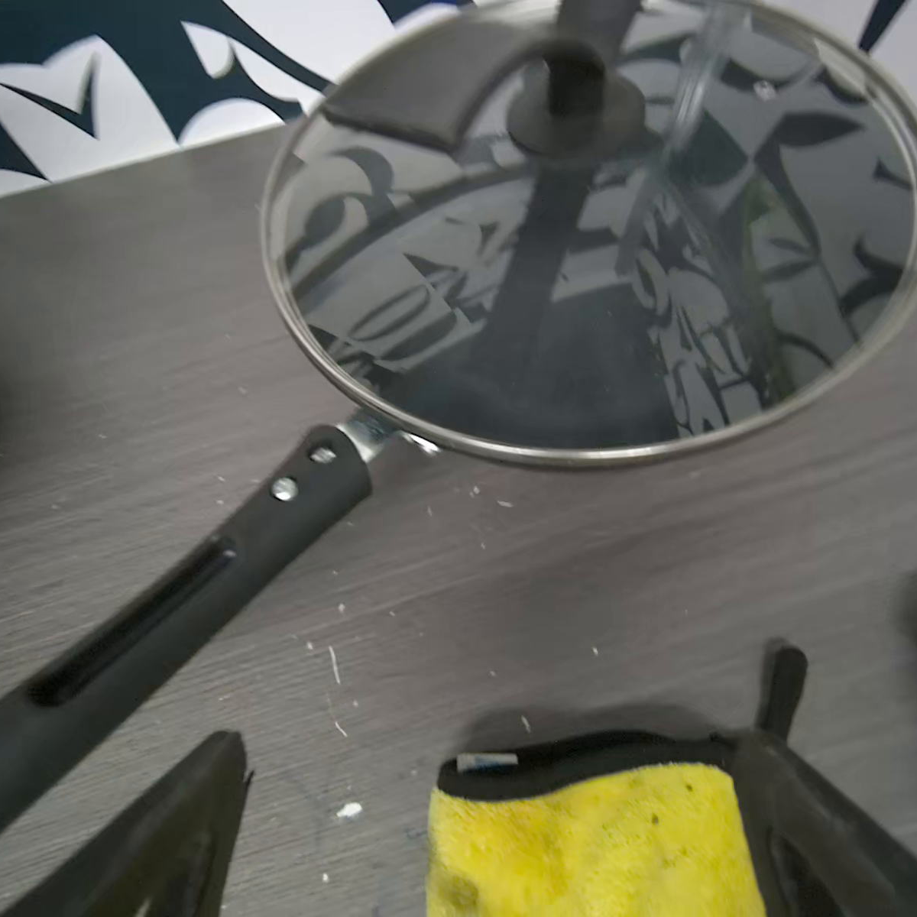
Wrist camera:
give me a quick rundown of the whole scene A pan with a long black handle sits on a grey wood-grain surface, covered by a clear lid with a metal rim. A yellow fuzzy cloth with a black edge is at the bottom, between the dark gripper fingers. There are small white crumbs on the surface and a black-and-white patterned backdrop behind.
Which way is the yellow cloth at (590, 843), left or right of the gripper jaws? Right.
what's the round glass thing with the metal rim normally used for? It's a lid for covering a pan or pot while cooking.
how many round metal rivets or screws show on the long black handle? Two.
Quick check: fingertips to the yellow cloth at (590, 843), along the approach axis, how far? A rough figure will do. 0.05 m.
